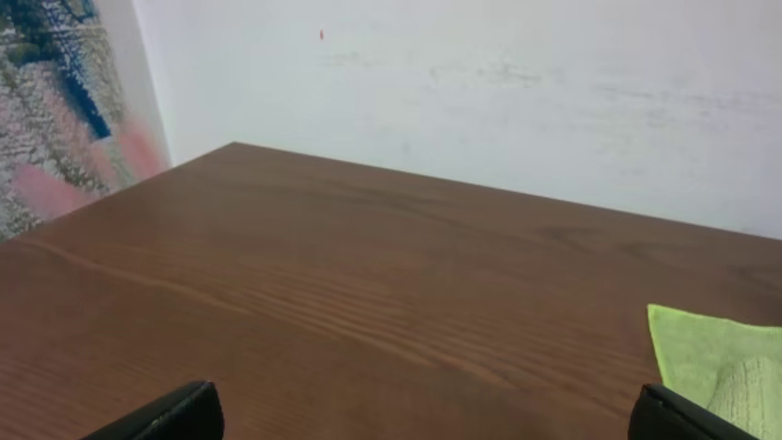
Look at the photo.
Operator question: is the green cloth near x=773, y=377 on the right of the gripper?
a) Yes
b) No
a)
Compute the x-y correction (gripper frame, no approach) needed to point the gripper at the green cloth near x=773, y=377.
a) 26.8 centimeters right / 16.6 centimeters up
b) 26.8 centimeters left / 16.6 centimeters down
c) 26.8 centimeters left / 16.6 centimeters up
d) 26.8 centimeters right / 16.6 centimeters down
d)
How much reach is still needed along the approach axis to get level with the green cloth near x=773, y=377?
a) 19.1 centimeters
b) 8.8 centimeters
a)
